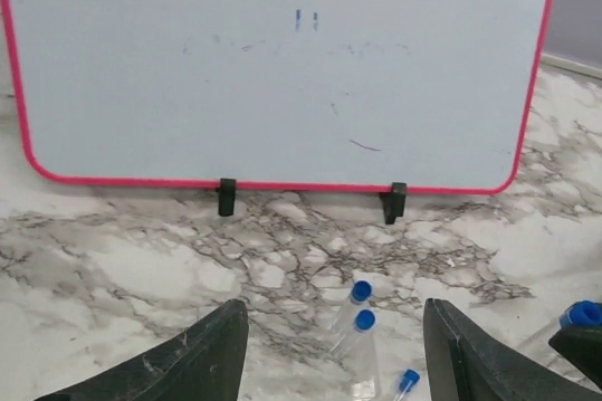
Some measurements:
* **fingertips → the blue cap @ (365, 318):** 18.0cm
